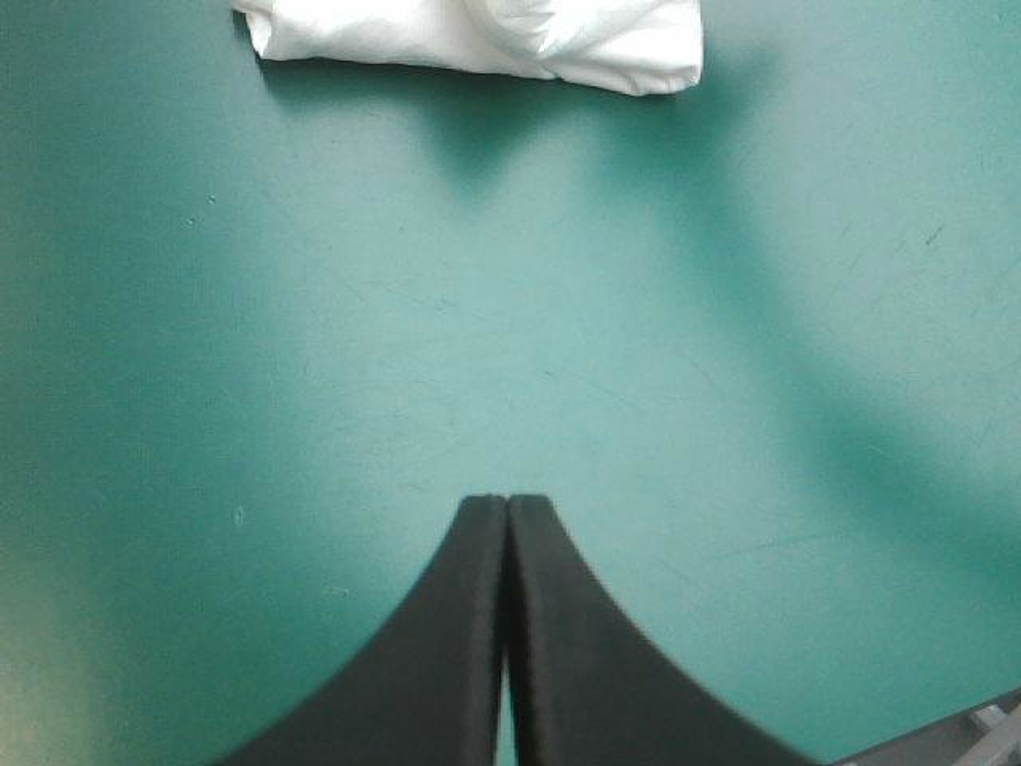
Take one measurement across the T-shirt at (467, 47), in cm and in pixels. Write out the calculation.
Real size ≈ 21.6 cm
Edges: (254, 47), (702, 47)
Size in pixels = 702 − 254 = 448 px
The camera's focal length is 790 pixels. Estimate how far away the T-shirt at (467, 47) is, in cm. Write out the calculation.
Depth = focal length × real size / size in pixels = 790 × 21.6 / 448 = 38.1 cm
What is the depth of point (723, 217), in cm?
39.7
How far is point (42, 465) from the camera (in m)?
0.315
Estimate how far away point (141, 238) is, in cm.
34.6
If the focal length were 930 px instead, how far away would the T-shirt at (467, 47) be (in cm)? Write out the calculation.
Depth = focal length × real size / size in pixels = 930 × 21.6 / 448 = 44.8 cm
